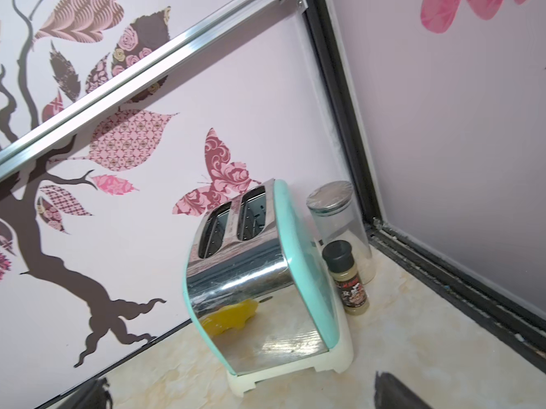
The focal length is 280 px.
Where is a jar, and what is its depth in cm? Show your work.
Position in the image: (333, 207)
Endpoints: (322, 240), (364, 228)
Span in the image = √((364 − 322)² + (240 − 228)²) = 44 px
Actual span ≈ 6.6 cm
Depth = focal length × actual span / span in the image = 280 × 6.6 / 44 = 42.0 cm
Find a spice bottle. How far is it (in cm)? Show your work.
Position in the image: (339, 258)
Endpoints: (333, 241), (356, 314)
Span in the image = √((356 − 333)² + (314 − 241)²) = 77 px
Actual span ≈ 11.1 cm
Depth = focal length × actual span / span in the image = 280 × 11.1 / 77 = 40.4 cm
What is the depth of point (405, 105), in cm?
38.8
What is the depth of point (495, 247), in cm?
36.0
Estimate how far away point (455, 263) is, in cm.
44.3
